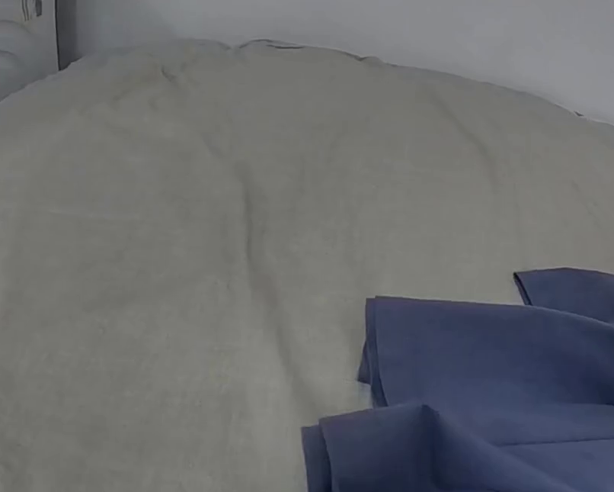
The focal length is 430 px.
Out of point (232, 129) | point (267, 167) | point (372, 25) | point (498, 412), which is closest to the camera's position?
point (498, 412)

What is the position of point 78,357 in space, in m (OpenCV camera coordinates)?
(-0.135, 0.052, 0.233)

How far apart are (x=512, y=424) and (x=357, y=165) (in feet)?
0.99

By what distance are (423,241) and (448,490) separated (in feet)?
0.68

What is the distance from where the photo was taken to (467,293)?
27.1 cm

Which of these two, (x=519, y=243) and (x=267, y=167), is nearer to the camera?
(x=519, y=243)

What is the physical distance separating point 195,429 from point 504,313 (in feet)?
0.55

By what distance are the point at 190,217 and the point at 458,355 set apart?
0.23 metres

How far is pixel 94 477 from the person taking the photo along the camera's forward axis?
0.17 meters

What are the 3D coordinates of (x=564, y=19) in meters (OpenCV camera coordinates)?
(0.521, -0.574, 0.829)

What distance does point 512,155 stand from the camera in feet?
1.61

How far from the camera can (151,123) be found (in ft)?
1.72

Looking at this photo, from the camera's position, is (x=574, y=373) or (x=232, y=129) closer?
(x=574, y=373)

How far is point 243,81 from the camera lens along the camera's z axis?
2.277 feet

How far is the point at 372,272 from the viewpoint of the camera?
0.937 ft

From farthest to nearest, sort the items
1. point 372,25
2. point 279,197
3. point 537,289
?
1. point 372,25
2. point 279,197
3. point 537,289

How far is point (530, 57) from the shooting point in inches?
35.55

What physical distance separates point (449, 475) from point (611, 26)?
1092 millimetres

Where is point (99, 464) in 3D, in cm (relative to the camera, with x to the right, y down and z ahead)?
(-10.5, 9.1, 17.9)

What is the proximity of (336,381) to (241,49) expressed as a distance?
0.93 m

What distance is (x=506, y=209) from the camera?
1.219 feet

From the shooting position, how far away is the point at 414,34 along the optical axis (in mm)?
972
